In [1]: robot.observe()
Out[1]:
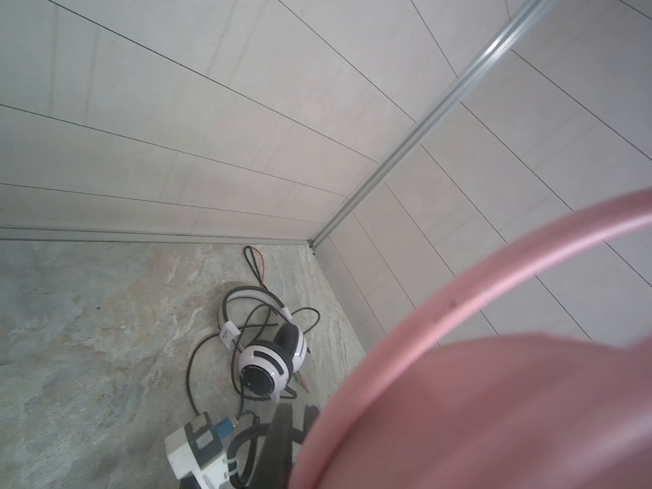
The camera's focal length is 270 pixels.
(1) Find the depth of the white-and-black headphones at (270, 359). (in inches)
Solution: 18 inches, roughly.
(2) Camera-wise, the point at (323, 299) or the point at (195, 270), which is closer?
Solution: The point at (195, 270) is nearer.
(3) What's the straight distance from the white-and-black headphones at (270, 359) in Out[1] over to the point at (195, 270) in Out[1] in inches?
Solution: Looks like 10 inches.
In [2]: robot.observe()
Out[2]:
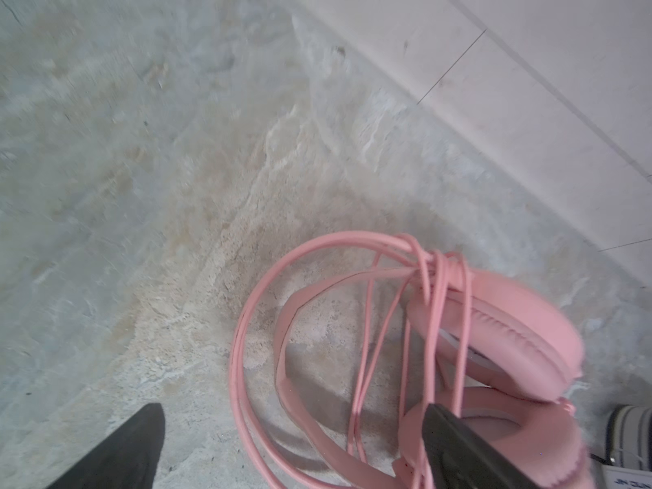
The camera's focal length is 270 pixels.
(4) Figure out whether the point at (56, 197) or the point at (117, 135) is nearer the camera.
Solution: Should be the point at (56, 197).
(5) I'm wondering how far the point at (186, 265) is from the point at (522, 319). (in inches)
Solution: Somewhere around 9 inches.
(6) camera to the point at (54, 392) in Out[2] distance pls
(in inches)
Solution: 6 inches.
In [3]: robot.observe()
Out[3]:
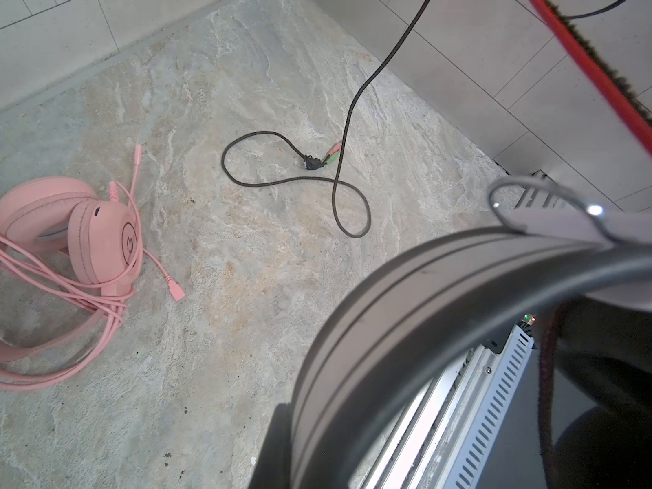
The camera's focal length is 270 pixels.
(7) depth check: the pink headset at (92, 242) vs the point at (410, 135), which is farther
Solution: The point at (410, 135) lies farther out.
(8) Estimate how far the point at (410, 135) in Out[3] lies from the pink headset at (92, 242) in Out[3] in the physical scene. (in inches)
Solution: The distance is about 22 inches.
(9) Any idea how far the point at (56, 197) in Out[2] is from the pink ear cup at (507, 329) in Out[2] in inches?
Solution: Around 12 inches, point to point.
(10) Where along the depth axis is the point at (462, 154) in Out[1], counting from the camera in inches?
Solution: Its depth is about 29 inches.
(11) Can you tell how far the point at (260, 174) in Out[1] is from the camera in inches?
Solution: It's 25 inches away.
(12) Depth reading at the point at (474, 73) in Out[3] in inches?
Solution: 25 inches or so.
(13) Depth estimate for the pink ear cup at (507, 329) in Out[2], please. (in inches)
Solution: Roughly 7 inches.
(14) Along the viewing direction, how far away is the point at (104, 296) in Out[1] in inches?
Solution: Somewhere near 17 inches.
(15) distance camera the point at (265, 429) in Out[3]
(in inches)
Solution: Roughly 13 inches from the viewpoint.
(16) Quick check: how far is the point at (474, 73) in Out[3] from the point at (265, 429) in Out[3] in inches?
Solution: roughly 29 inches
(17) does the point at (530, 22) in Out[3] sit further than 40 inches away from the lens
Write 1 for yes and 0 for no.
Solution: 0
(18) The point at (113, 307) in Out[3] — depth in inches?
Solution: It's roughly 11 inches from the lens.
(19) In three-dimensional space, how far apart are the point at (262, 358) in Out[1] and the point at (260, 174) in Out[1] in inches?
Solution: About 15 inches.
